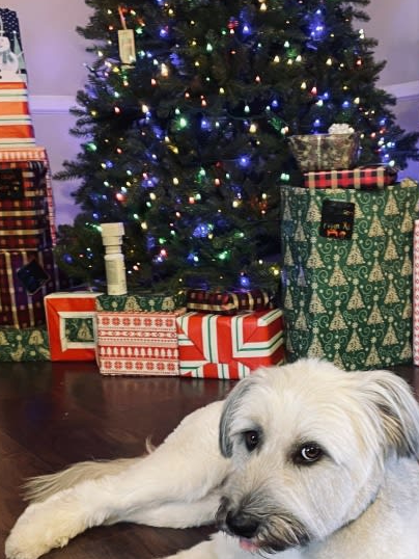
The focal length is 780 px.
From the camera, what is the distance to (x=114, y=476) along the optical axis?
5.32 feet

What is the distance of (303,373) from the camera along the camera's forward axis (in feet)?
3.70

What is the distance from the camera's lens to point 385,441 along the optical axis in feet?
3.56

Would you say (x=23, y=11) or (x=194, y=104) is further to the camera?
(x=23, y=11)

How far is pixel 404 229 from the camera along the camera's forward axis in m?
2.83

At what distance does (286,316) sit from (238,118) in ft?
2.68

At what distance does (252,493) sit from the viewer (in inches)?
41.3

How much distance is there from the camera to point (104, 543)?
5.10 feet

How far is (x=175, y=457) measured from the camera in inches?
60.7

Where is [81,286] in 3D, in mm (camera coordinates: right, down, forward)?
(-551, 33, 3407)

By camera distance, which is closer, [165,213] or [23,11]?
[165,213]

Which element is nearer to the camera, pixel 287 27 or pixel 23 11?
pixel 287 27

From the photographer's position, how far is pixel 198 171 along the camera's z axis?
3095mm

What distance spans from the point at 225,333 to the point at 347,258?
0.50 metres

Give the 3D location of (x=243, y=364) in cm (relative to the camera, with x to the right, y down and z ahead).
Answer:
(12, 31, 281)

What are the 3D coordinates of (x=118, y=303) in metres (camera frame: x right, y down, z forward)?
(-0.34, 0.09, 2.92)

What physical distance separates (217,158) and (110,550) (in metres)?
1.91

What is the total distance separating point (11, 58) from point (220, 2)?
96 cm

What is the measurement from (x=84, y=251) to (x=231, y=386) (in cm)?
91

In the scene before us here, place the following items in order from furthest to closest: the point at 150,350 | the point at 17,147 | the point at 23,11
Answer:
1. the point at 23,11
2. the point at 17,147
3. the point at 150,350

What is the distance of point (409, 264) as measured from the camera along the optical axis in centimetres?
286

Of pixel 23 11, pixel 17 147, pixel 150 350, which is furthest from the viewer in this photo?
pixel 23 11

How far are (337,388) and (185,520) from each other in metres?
0.66
